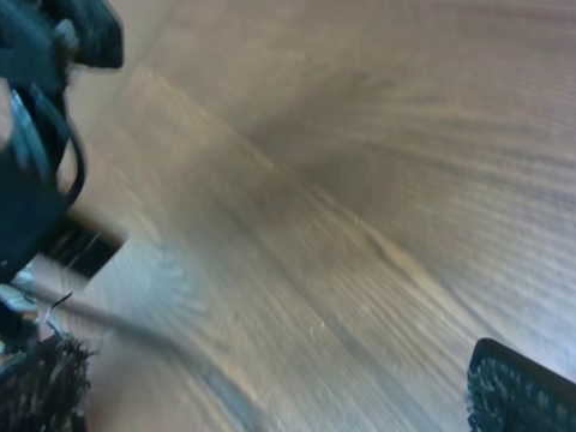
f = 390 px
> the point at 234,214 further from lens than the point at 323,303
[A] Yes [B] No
[A] Yes
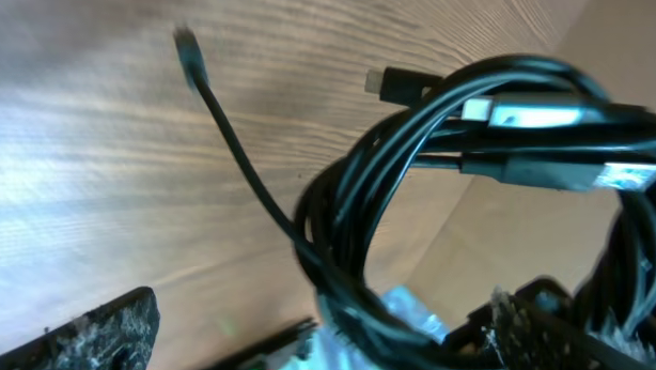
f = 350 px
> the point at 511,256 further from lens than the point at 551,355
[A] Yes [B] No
[A] Yes
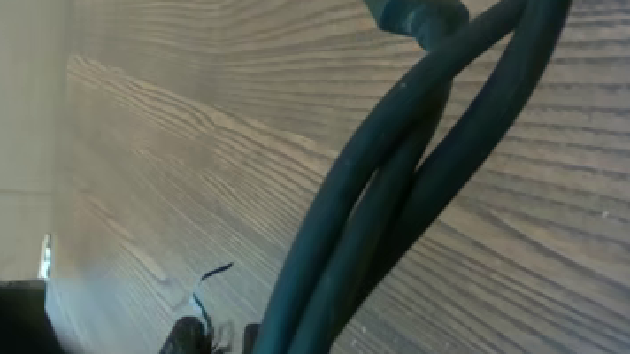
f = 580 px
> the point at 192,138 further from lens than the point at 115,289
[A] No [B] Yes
[A] No
